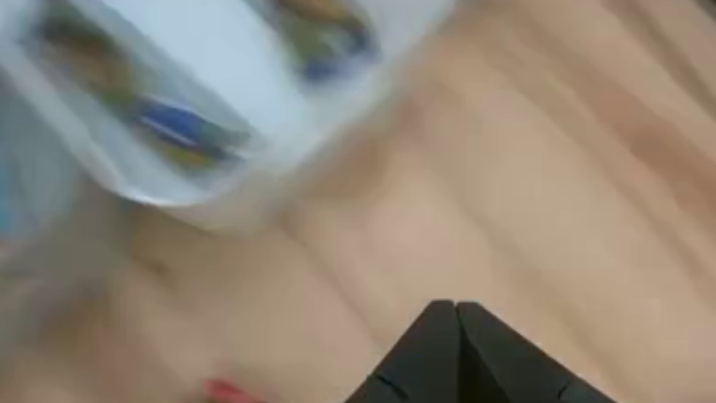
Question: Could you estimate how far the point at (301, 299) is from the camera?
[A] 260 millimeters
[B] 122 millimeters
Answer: [A]

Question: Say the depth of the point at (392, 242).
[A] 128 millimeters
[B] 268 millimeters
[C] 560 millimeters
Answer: [B]

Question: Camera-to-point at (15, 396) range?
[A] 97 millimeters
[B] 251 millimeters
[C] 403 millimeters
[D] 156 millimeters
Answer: [B]

